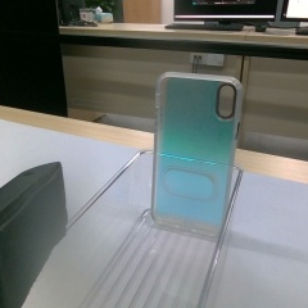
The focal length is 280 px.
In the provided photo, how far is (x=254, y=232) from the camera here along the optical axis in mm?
266

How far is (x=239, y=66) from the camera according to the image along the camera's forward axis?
1.346m

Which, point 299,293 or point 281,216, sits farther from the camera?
point 281,216

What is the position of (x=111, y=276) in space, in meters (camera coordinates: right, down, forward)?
(-0.035, 0.101, 0.233)

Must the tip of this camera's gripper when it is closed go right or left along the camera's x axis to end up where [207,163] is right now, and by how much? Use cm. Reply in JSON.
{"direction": "right", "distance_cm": 3.2}

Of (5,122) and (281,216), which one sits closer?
(281,216)

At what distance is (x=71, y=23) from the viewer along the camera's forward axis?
1.822 meters

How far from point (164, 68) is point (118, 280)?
1.372 metres

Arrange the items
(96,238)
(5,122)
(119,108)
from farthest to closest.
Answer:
1. (119,108)
2. (5,122)
3. (96,238)

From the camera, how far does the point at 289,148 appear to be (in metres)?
1.721

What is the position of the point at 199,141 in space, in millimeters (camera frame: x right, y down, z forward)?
(41, -11, 245)

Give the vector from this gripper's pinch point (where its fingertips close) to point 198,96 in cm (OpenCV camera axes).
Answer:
(2.1, -5.4, 11.9)

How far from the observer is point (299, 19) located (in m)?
1.405

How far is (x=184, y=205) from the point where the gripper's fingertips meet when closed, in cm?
17.3

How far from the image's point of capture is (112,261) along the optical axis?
0.246 metres

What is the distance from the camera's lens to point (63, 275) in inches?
9.31

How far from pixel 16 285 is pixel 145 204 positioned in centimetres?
24.5

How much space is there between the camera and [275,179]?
342 millimetres

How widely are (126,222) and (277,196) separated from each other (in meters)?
0.173

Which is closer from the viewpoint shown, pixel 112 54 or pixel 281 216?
pixel 281 216

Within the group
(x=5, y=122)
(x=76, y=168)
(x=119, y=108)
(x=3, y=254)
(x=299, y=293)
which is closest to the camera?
(x=3, y=254)

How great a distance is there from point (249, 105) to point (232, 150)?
4.209ft

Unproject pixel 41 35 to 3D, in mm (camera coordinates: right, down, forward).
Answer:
(-504, -537, 1289)

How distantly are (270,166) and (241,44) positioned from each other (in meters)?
0.708

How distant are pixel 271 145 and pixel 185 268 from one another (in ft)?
5.538

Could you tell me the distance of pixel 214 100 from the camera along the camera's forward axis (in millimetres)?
227

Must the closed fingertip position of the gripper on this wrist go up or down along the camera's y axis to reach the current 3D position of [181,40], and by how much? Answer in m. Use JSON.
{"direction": "up", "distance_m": 0.438}
